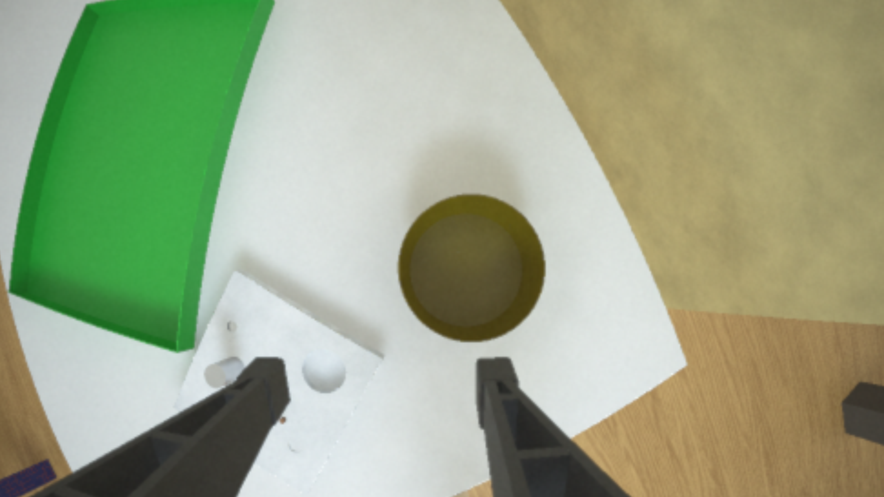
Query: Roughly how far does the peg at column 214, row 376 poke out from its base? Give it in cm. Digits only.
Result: 4.2
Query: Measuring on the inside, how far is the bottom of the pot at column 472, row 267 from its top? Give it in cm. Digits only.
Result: 5.5
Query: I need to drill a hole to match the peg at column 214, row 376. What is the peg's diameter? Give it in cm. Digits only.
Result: 2.2
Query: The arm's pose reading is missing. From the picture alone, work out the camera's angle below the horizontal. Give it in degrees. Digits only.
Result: 85
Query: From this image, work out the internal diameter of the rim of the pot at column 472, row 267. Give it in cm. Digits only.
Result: 11.6
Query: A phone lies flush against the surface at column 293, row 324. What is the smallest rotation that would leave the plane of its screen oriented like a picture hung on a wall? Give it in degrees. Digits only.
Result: 90
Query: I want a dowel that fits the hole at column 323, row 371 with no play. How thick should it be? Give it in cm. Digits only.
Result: 4.1
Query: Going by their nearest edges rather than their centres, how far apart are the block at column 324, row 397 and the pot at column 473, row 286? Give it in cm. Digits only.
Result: 5.3
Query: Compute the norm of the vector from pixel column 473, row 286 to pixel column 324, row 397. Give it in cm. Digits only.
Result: 17.0
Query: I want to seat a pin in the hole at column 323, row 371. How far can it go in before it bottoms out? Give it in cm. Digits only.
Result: 1.2
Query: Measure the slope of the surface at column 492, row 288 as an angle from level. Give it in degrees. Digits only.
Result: 0
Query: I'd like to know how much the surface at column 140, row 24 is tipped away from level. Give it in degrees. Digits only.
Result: 0
